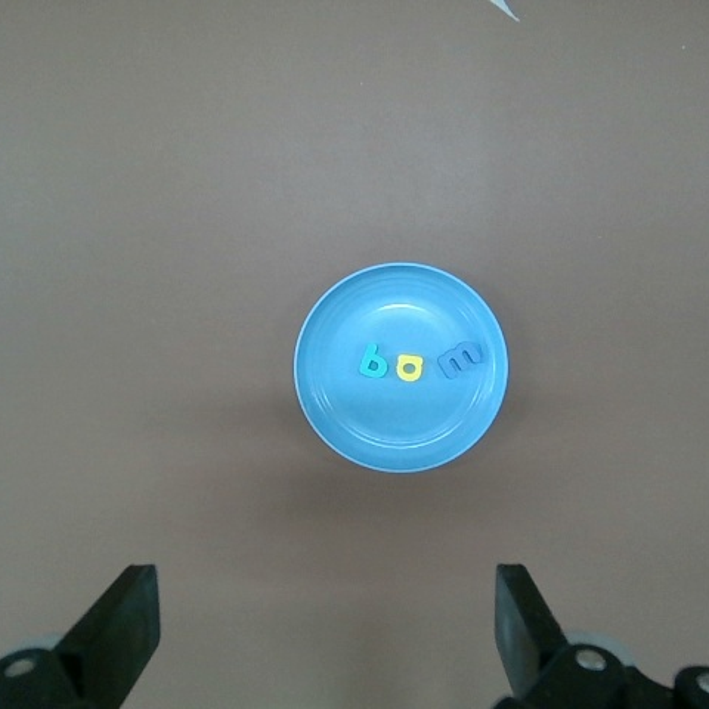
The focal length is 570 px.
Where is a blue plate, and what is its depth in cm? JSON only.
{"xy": [401, 355], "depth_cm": 54.3}
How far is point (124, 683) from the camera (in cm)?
13.0
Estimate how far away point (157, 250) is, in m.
0.55
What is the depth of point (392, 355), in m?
0.54
